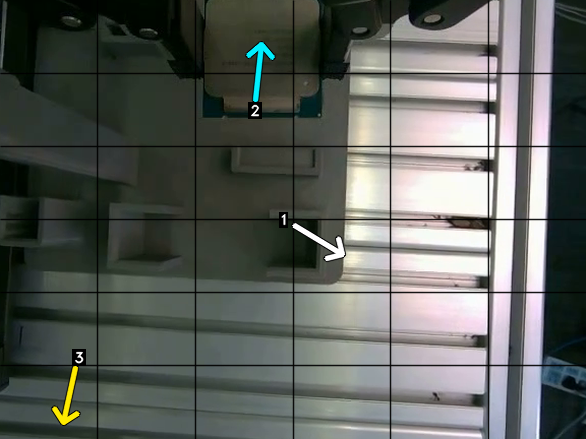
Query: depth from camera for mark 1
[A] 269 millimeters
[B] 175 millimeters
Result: A
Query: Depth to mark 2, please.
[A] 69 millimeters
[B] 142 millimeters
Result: B
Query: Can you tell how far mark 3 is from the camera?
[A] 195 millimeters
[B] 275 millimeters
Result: B
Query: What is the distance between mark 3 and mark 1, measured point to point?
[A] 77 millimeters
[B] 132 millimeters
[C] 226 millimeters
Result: C
